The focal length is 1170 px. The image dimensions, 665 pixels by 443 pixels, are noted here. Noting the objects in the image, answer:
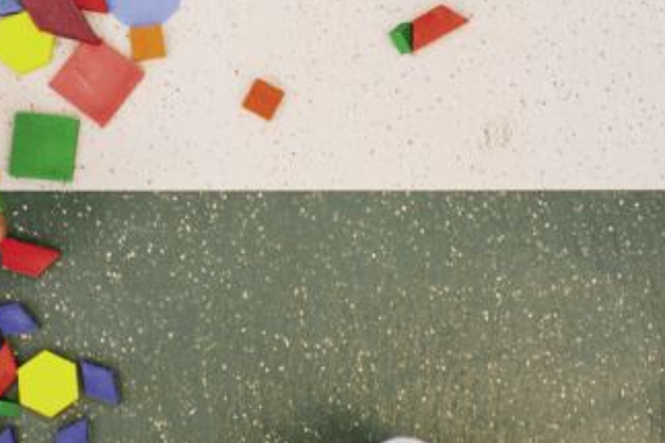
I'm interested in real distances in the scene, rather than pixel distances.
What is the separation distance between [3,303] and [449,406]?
41 cm

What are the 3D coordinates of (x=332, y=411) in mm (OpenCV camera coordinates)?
(0, 171, 1057)

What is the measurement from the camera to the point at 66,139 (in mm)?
1050

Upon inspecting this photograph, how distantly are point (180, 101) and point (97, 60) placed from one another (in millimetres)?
83

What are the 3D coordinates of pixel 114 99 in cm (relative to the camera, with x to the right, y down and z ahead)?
(-20, -11, 106)

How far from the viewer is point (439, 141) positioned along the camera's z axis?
3.58 feet

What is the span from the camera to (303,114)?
42.6 inches

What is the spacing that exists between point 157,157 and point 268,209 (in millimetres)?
111

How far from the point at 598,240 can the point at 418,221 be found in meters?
0.17

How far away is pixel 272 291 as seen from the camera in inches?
41.8

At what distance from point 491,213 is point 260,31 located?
0.89ft

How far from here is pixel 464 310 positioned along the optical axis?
108 cm

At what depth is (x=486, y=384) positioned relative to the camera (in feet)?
3.52

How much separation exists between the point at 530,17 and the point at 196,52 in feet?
1.04

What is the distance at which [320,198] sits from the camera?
107 centimetres

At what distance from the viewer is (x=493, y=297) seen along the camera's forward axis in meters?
1.08

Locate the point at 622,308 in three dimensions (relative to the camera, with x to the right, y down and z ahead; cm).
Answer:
(27, 8, 109)

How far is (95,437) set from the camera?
1.03 meters
